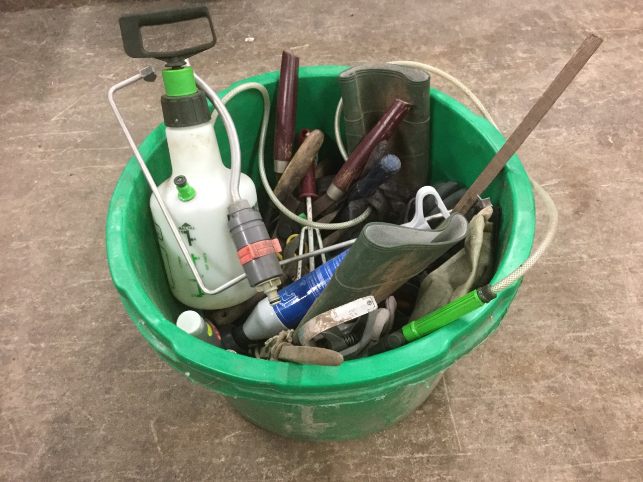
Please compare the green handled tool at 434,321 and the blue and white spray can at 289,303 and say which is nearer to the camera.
I'd say the green handled tool.
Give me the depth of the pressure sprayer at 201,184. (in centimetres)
I'd say 63 centimetres.
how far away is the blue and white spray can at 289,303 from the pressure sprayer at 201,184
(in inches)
The distance is about 6 inches.
